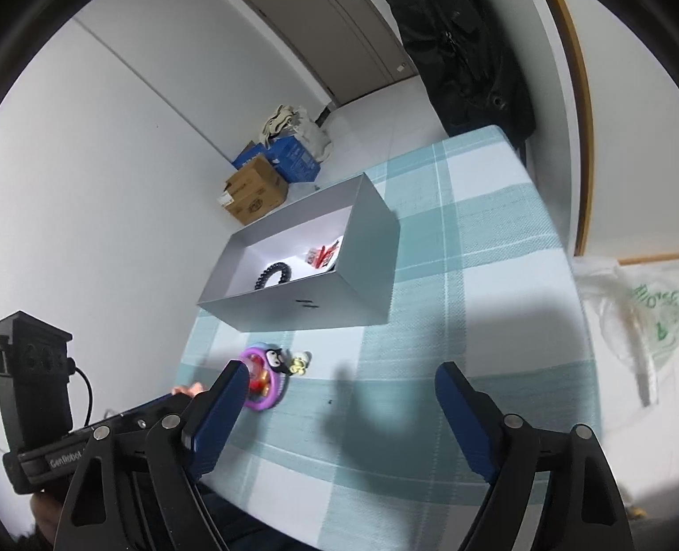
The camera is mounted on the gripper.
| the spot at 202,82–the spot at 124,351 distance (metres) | 1.49 |
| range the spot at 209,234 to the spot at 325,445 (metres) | 1.24 |
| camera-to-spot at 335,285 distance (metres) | 0.16 |
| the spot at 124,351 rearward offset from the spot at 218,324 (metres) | 0.46 |
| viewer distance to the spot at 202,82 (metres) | 1.16 |
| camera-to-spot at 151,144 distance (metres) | 0.94 |
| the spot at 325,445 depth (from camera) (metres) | 0.15 |
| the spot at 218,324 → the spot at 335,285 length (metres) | 0.23 |
